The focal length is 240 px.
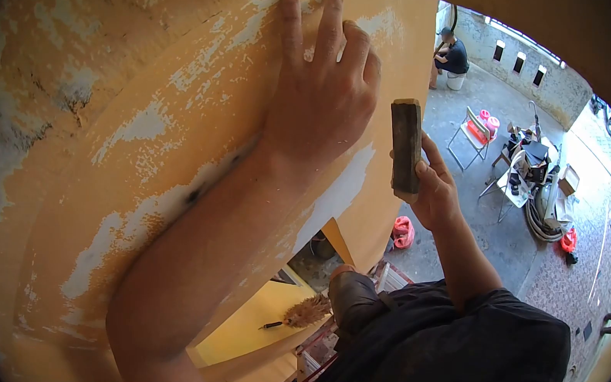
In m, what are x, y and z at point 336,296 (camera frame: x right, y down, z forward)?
(0.101, 0.343, 0.710)

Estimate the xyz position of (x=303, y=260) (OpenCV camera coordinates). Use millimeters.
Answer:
(-22, 805, 2664)

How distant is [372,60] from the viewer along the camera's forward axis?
16.7cm

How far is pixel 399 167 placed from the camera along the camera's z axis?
0.297 meters

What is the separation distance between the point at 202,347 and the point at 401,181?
1.690 feet

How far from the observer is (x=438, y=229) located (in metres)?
0.316

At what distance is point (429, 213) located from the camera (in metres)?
0.314

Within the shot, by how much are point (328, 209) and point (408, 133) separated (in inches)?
7.83

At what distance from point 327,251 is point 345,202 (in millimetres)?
2258

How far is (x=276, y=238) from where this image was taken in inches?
13.24

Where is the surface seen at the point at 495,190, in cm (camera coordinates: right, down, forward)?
(242.8, 2.9, 231.0)

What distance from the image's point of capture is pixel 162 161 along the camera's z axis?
0.467 ft

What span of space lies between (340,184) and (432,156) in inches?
6.01

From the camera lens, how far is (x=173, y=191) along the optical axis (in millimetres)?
164

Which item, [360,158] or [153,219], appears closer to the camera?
[153,219]

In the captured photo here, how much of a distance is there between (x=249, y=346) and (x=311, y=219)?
48.5cm

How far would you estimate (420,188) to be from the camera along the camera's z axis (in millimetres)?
299

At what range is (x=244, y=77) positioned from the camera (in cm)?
14.9

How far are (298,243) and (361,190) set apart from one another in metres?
0.170
